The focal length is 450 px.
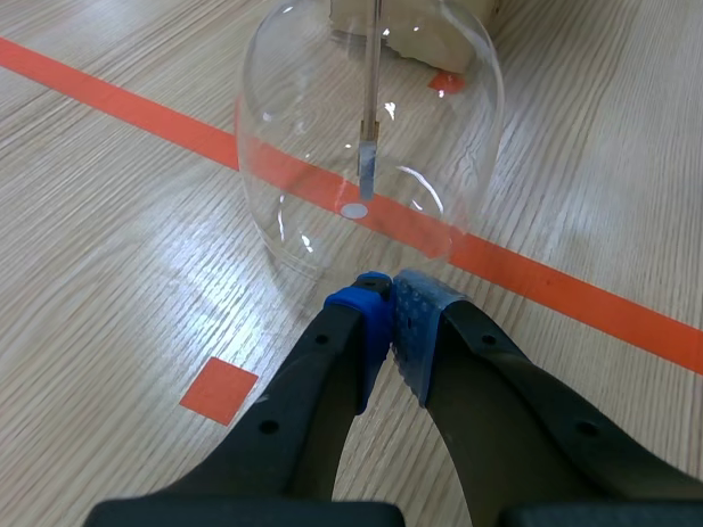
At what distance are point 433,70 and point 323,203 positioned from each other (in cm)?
12.7

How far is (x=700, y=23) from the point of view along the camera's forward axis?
309mm

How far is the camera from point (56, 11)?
11.48 inches

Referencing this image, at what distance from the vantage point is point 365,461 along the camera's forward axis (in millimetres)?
144

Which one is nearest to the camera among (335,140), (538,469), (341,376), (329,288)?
(538,469)

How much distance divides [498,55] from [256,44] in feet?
0.490

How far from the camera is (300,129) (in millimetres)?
230

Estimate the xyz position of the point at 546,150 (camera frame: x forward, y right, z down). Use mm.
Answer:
(232, 101, -59)

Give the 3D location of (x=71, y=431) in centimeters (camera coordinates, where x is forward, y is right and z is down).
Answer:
(14.8, -9.4, 5.7)

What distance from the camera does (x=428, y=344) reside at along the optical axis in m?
0.119

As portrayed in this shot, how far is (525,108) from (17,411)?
0.272m

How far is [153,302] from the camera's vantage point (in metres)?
0.176

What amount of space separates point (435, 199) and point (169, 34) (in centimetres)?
20.3

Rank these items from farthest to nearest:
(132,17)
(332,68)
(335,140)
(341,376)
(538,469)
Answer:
(132,17) → (332,68) → (335,140) → (341,376) → (538,469)

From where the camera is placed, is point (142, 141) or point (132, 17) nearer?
point (142, 141)

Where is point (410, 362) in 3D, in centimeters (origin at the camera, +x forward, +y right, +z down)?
(13.3, 1.8, 3.0)

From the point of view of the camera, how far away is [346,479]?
0.141 metres

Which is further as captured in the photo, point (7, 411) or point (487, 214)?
point (487, 214)

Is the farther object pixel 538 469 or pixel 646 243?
pixel 646 243

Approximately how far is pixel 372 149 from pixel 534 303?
90mm

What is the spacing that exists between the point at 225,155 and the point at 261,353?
108 millimetres

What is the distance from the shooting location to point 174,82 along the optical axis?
0.254 meters

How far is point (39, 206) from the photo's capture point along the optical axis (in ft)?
0.660
